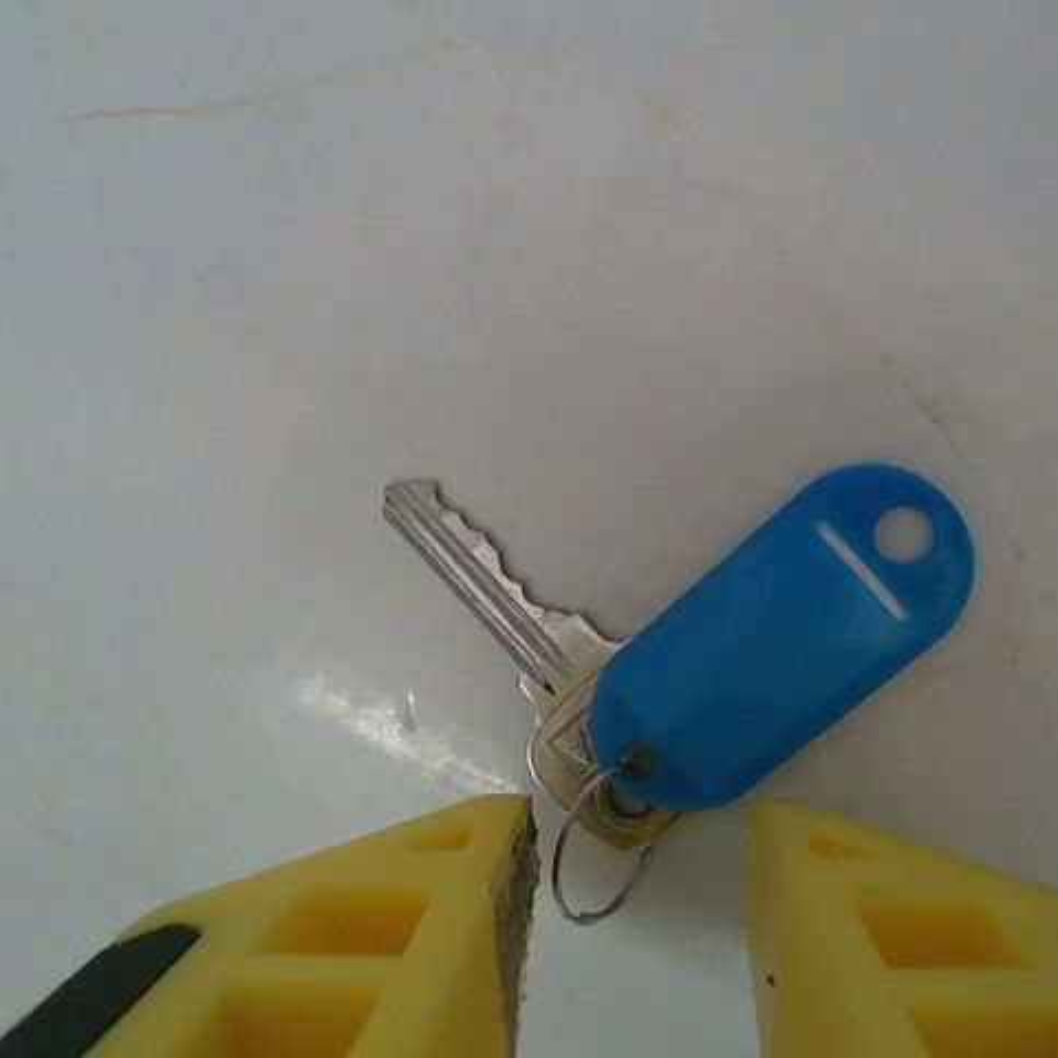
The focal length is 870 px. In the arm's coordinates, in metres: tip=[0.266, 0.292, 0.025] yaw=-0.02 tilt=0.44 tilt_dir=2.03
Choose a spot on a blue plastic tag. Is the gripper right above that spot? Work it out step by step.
Blue plastic tag: at (787, 635)
Where the gripper would land: (650, 819)
Error right in the image ≈ 0.016 m
Error up in the image ≈ 0.022 m
Image right, in the arm's axes = (cos(yaw), sin(yaw)) = (cos(-0.02), sin(-0.02)) = (1.000, -0.020)
Image up, in the arm's axes = (-sin(yaw), cos(yaw)) = (0.020, 1.000)
Move = error right × image right + error up × image up = 0.016 × (1.000, -0.020) + 0.022 × (0.020, 1.000) = (0.016, 0.022) m
New position = tip + move = (0.266, 0.292) + (0.016, 0.022) = (0.282, 0.314) m
Length of the move = √(0.016² + 0.022²) = 0.027 m
Lined up (within 0.02 m)? 0.027 ≥ 0.02, so no
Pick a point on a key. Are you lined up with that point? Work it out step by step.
Key: at (483, 576)
Where the gripper would land: (650, 819)
Error right in the image ≈ -0.022 m
Error up in the image ≈ 0.027 m
Image right, in the arm's axes = (cos(yaw), sin(yaw)) = (cos(-0.02), sin(-0.02)) = (1.000, -0.020)
Image up, in the arm's axes = (-sin(yaw), cos(yaw)) = (0.020, 1.000)
Move = error right × image right + error up × image up = -0.022 × (1.000, -0.020) + 0.027 × (0.020, 1.000) = (-0.021, 0.027) m
New position = tip + move = (0.266, 0.292) + (-0.021, 0.027) = (0.245, 0.319) m
Length of the move = √((-0.021)² + 0.027²) = 0.034 m
Lined up (within 0.02 m)? 0.034 ≥ 0.02, so no
